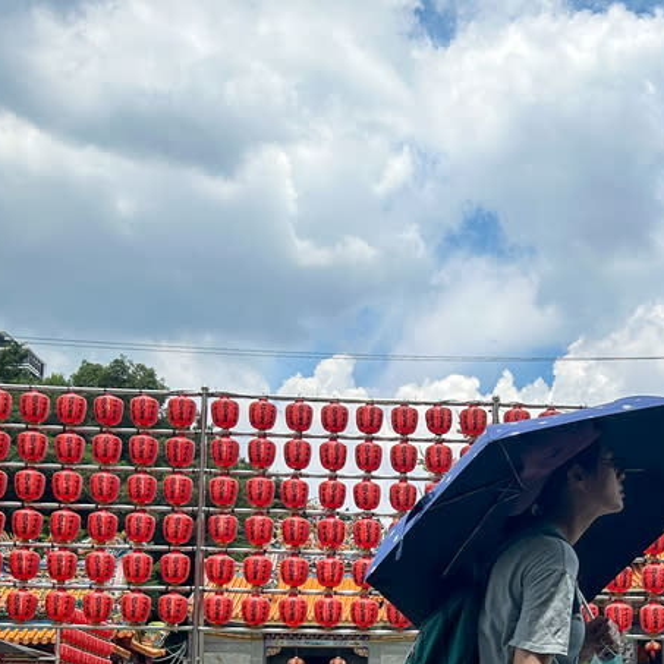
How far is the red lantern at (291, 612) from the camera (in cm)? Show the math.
Opposite edges: (292, 593), (292, 628)
Real size ≈ 33.7 cm
Size in pixels = 628 - 593 = 35 px
Focal length ≈ 1120 px
Distance from the camera = focal length * real size / size in pixels = 1120 * 33.7 / 35 = 1078.4 cm
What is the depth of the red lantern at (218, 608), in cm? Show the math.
Opposite edges: (218, 591), (218, 625)
Real size ≈ 32.6 cm
Size in pixels = 625 - 591 = 34 px
Distance from the camera = focal length * real size / size in pixels = 1120 * 32.6 / 34 = 1073.9 cm
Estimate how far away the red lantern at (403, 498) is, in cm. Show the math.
Opposite edges: (402, 478), (402, 513)
Real size ≈ 34.6 cm
Size in pixels = 513 - 478 = 35 px
Distance from the camera = focal length * real size / size in pixels = 1120 * 34.6 / 35 = 1107.2 cm
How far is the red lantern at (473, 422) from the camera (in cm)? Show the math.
Opposite edges: (471, 403), (471, 441)
Real size ≈ 37.9 cm
Size in pixels = 441 - 403 = 38 px
Distance from the camera = focal length * real size / size in pixels = 1120 * 37.9 / 38 = 1117.1 cm
